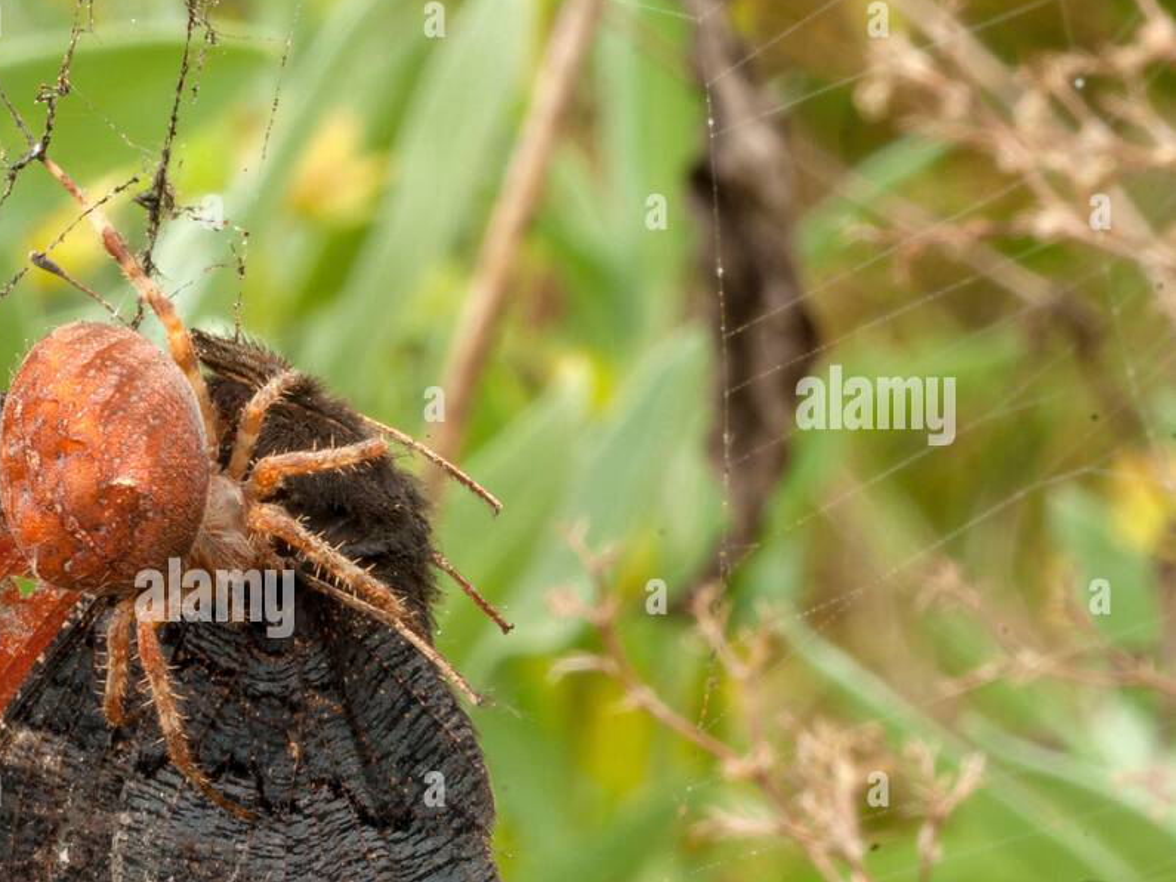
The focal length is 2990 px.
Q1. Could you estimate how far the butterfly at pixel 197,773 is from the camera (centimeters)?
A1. 13.5 cm

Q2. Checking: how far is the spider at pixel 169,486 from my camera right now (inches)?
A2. 4.9 in

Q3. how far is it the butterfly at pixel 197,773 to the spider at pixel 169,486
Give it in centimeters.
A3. 1.7 cm

